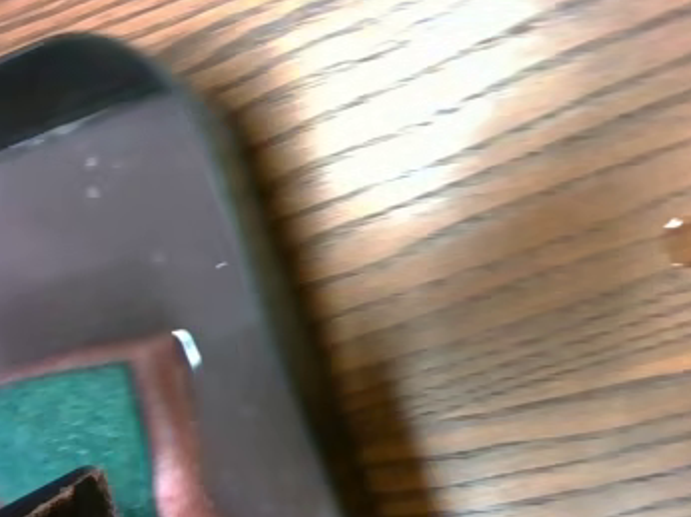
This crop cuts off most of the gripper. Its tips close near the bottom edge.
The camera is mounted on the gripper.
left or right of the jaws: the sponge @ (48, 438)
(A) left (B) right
(A)
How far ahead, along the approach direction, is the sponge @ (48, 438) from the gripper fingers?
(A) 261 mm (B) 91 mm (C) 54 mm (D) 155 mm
(C)
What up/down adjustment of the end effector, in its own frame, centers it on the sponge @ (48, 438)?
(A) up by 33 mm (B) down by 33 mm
(B)
